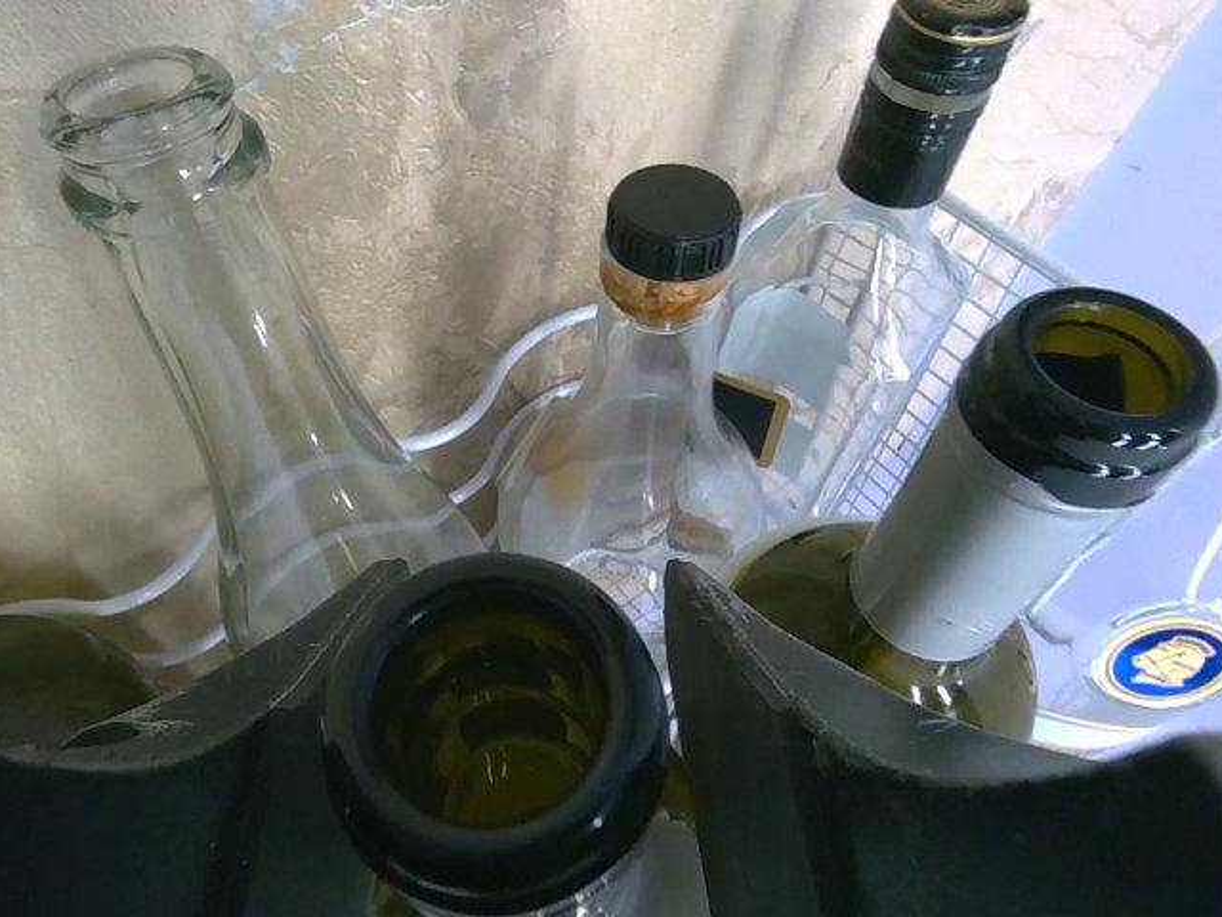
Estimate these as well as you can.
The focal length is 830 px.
If the black cap located at (671, 205) and the wine bottle located at (1075, 421) were both pushed leftward across the camera's view, which of the black cap located at (671, 205) or the wine bottle located at (1075, 421) would be in the lead?
A: the wine bottle B: the black cap
=> B
Rotating the image by a half turn, which half holds the wine bottle located at (1075, 421), left or right?
A: right B: left
=> B
Suppose both were swapped for identical balls at the same spots. Which ball would appear tinier, the wine bottle located at (1075, 421) or the black cap located at (671, 205)?
A: the black cap B: the wine bottle
=> A
